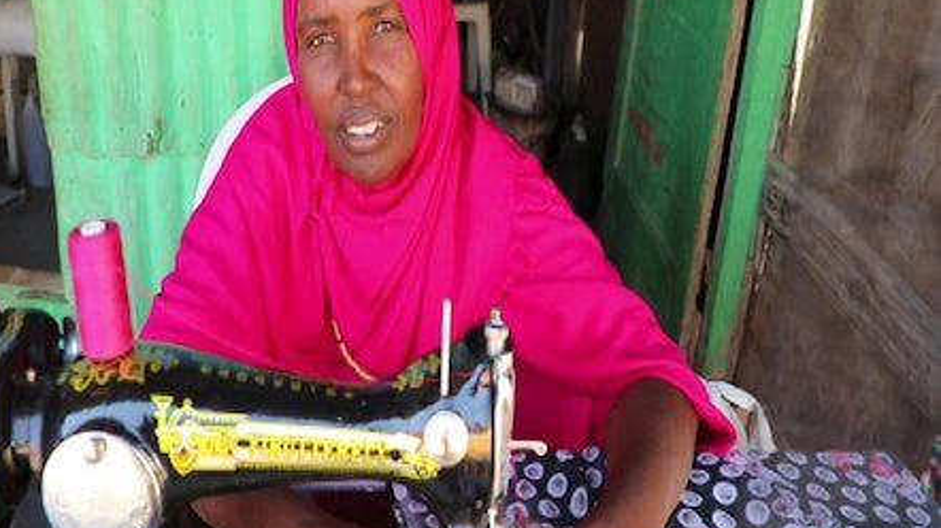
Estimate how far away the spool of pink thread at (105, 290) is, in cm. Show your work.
Edge pixels: (91, 220), (109, 361)
Real size ≈ 11.8 cm
Apparent size = √((109 − 91)² + (361 − 220)²) = 142 px
Focal length ≈ 1030 px
Depth = focal length × real size ÷ apparent size = 1030 × 11.8 ÷ 142 = 85.6 cm
